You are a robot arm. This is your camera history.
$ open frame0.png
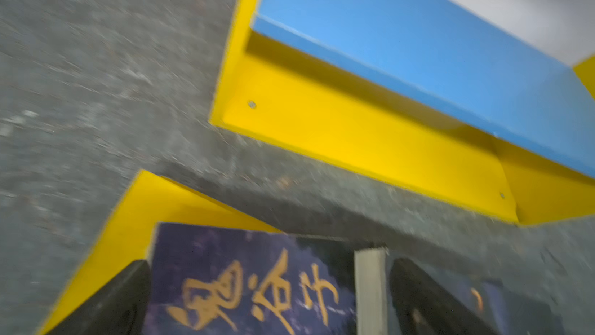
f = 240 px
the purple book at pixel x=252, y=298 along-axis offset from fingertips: 4 centimeters
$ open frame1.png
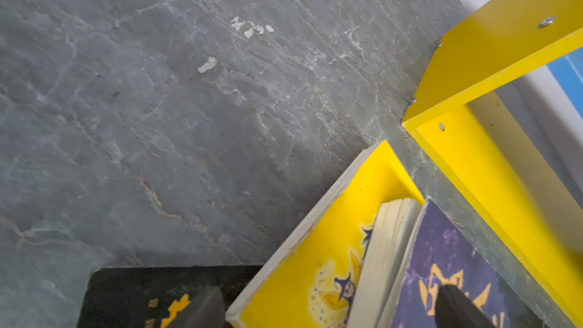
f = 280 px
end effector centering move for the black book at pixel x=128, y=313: 9 centimeters left, 3 centimeters down
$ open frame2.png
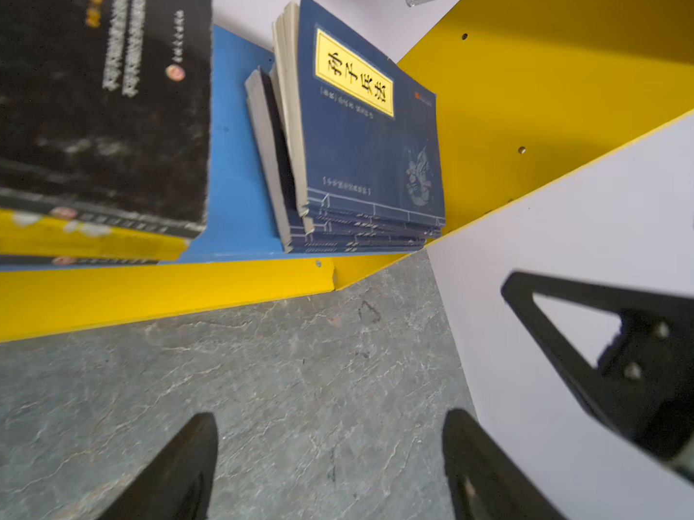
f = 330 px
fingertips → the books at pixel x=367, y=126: 22 centimeters
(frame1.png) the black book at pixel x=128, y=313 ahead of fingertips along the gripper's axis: 2 centimeters
